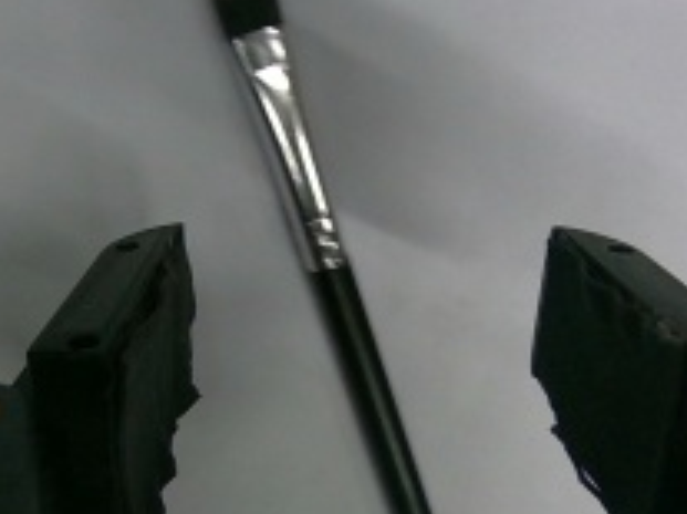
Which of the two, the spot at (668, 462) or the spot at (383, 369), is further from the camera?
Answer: The spot at (383, 369)
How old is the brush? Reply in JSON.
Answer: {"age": null, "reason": "can't tell from the photo"}
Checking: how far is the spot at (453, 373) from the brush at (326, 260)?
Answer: 36 millimetres
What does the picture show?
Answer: A brush with a black handle and a shiny silver metal ferrule lies on a pale grey surface between two dark gripper fingers.
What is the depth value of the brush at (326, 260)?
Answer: 131 millimetres
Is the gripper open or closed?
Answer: Open
